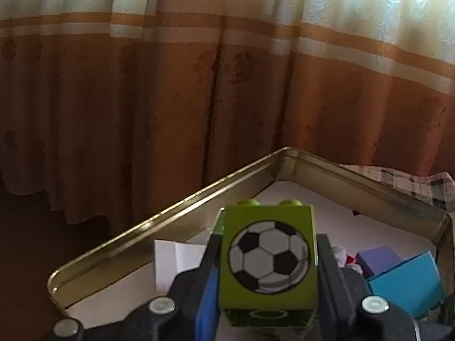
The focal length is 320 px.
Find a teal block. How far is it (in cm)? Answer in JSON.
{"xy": [410, 285], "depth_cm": 18.4}
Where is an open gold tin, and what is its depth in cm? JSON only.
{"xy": [153, 223], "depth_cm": 19.6}
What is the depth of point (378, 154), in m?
0.72
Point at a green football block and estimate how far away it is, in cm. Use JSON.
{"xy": [269, 264], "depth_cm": 9.8}
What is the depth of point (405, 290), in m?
0.18
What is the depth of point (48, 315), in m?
0.70
